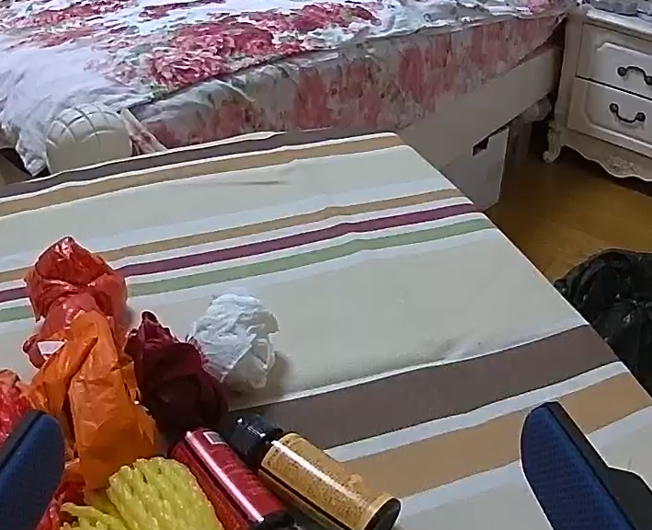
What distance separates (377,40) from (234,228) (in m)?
0.669

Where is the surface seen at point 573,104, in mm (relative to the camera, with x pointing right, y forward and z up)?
(824, 1689, 524)

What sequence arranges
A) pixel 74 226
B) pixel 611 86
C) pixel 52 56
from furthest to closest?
pixel 611 86, pixel 52 56, pixel 74 226

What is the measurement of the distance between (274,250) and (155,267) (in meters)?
0.071

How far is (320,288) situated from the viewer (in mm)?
307

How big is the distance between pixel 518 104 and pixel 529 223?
34.6 centimetres

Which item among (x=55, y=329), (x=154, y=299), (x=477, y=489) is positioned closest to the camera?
(x=477, y=489)

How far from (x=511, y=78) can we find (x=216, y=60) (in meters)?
0.997

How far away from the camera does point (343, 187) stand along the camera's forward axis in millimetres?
395

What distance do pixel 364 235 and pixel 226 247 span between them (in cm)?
8.4

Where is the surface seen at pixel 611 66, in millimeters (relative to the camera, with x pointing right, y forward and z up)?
(913, 1544, 618)

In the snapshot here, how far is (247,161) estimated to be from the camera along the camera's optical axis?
42.7 centimetres

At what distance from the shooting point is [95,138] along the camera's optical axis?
0.511 meters

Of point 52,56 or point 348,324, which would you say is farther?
point 52,56

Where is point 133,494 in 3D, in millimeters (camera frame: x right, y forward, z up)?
(-59, 160, -72)

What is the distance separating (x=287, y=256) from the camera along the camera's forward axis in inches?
13.06

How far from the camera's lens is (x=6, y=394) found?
7.14 inches

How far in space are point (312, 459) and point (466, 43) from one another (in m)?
1.129

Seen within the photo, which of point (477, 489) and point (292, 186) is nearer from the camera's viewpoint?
point (477, 489)

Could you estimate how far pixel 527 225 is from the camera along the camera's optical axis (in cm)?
152.2

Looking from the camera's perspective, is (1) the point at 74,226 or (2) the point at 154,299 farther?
(1) the point at 74,226

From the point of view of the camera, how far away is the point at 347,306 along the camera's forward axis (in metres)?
0.296

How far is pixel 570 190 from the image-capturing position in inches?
66.65
